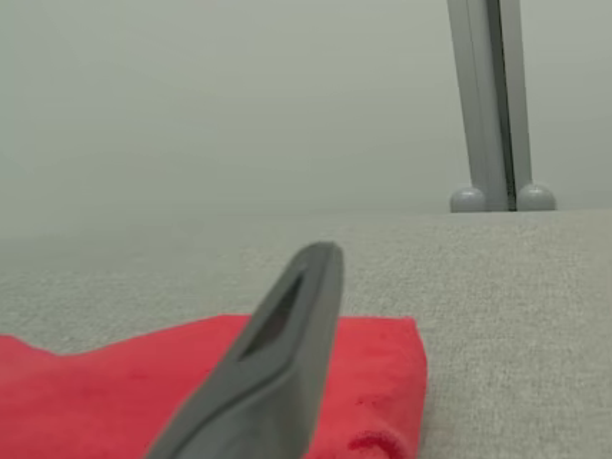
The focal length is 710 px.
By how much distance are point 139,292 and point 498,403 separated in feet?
0.717

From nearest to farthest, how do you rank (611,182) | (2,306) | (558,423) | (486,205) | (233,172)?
(558,423) < (2,306) < (611,182) < (486,205) < (233,172)

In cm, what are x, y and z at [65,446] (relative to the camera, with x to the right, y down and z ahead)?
(-7.4, 6.9, 24.6)

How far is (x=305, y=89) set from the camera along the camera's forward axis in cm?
71.6

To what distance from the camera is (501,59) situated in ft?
2.116

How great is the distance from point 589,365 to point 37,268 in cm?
34.6

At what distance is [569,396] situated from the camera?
241 mm

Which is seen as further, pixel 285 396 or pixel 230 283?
pixel 230 283

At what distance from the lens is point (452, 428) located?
0.805 feet

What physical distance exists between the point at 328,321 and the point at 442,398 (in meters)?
0.177

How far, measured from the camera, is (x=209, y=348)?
0.257 m

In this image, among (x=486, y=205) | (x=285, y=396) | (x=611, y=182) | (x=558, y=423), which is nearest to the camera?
(x=285, y=396)

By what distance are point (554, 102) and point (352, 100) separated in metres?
0.199

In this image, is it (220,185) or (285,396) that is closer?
(285,396)

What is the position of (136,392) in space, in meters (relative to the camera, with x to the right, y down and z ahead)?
(-0.055, 0.054, 0.255)

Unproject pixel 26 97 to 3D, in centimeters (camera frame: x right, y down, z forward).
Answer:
(-29.1, -14.2, 84.4)

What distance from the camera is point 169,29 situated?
2.421ft

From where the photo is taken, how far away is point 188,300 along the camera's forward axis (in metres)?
0.380

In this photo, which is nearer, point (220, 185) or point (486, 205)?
point (486, 205)

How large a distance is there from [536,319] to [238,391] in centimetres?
23.3

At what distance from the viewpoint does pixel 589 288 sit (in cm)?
30.2

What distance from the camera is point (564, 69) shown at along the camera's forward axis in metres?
0.607

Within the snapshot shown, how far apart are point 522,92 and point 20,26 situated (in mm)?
517
